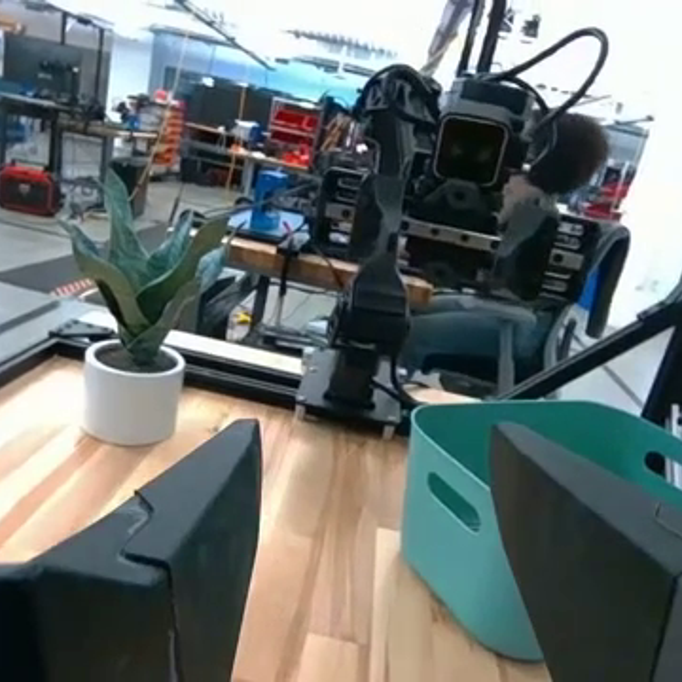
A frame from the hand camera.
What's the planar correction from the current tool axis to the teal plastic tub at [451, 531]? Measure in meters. right: 0.074; down: 0.224
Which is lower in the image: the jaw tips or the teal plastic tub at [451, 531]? the teal plastic tub at [451, 531]
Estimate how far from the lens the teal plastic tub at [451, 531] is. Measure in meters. 0.447
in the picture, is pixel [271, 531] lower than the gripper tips yes
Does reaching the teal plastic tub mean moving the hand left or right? right
